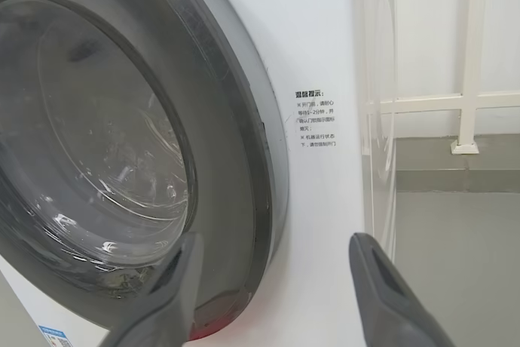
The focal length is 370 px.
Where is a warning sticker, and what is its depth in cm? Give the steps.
Pixel: (316, 124)
Edge pixels: (316, 90), (316, 148)
Size in the image = 148 - 90 = 58 px
Real size: about 4.5 cm
Depth = focal length * real size / size in the image = 370 * 4.5 / 58 = 28.7 cm
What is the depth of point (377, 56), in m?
0.35
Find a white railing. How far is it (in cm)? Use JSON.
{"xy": [473, 99], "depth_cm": 92.0}
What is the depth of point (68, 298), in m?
0.47
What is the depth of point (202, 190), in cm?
30.2
